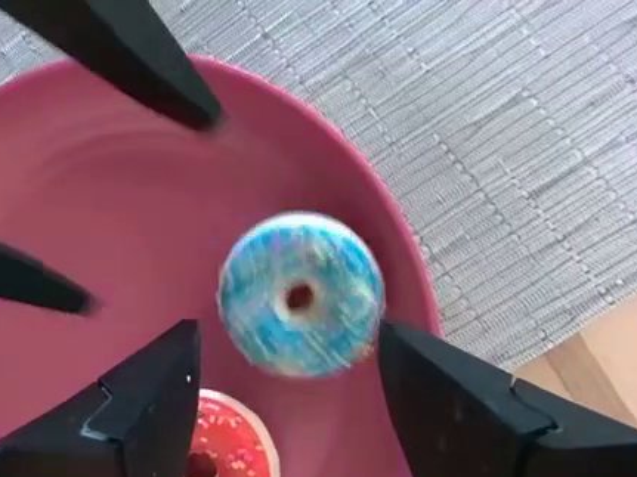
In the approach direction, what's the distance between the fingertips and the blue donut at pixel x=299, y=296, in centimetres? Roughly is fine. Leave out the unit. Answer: 3
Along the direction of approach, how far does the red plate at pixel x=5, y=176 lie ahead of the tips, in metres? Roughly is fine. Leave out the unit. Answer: 0.08
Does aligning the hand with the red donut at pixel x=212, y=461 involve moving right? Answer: No
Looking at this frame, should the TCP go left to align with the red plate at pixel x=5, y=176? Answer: Yes
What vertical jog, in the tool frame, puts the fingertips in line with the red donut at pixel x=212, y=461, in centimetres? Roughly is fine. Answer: 4 down
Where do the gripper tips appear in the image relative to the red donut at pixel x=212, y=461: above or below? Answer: Above
